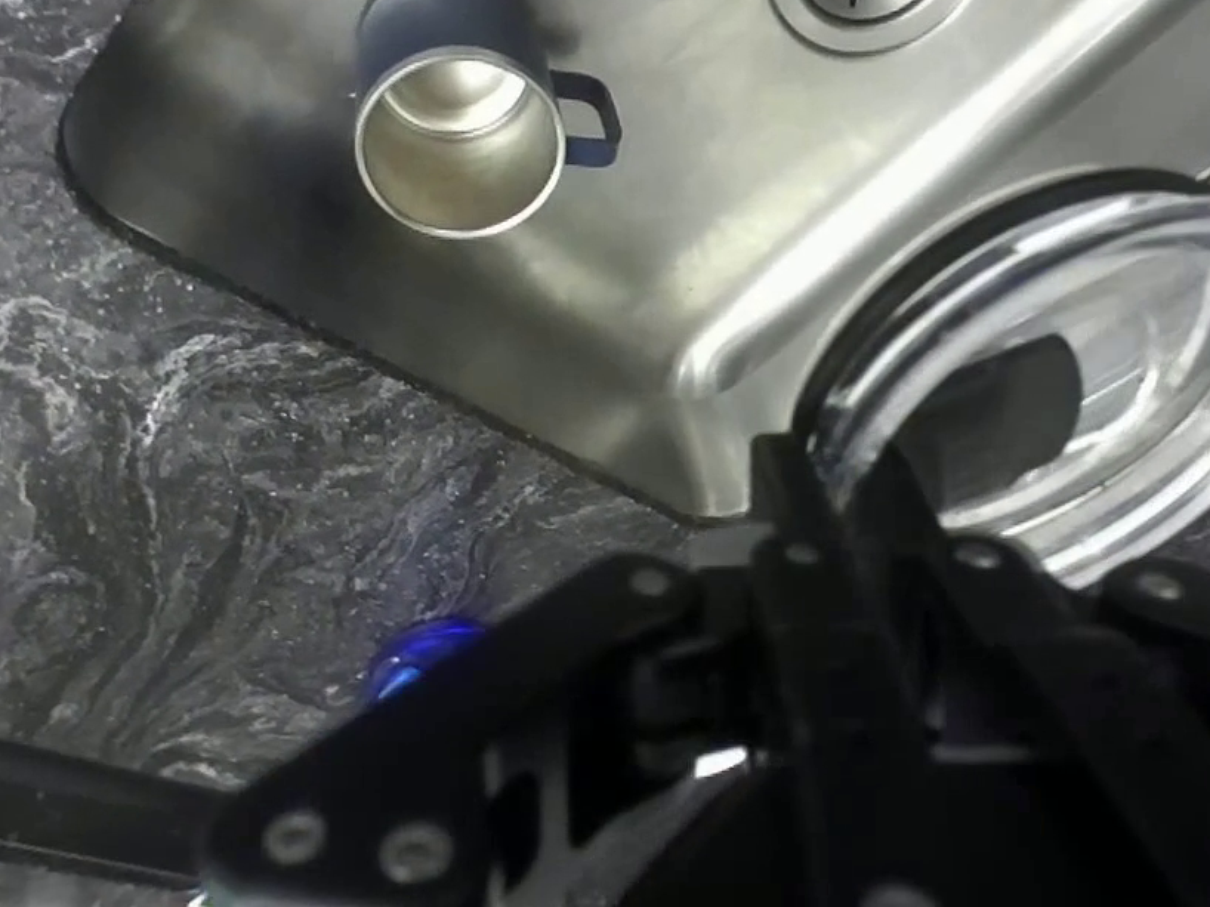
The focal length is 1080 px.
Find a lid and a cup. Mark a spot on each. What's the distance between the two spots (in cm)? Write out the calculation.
Lid: at (1161, 287), depth ≈ 17.9 cm
Cup: at (465, 142), depth ≈ 50.9 cm
Difference across the image ≈ 19.3 cm
Depth difference = 50.9 − 17.9 = 33.0 cm
Straight-line distance = √(difference across the image² + depth difference²) = √(19.3² + 33.0²) = 38.2 cm
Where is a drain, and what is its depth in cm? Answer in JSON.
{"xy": [858, 2], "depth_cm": 55.7}
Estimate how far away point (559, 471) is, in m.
0.575
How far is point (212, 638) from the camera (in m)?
0.602
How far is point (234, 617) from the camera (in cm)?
59.4
